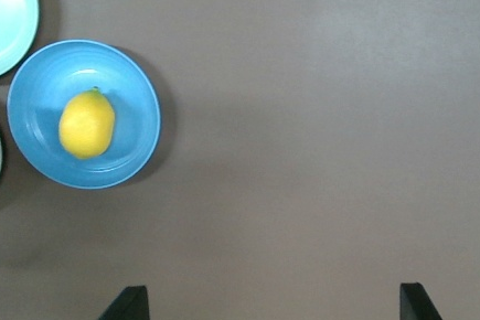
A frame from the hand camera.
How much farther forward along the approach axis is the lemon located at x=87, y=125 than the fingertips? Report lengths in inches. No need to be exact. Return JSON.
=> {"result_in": 14}
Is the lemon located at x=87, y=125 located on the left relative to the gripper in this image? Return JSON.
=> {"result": true}
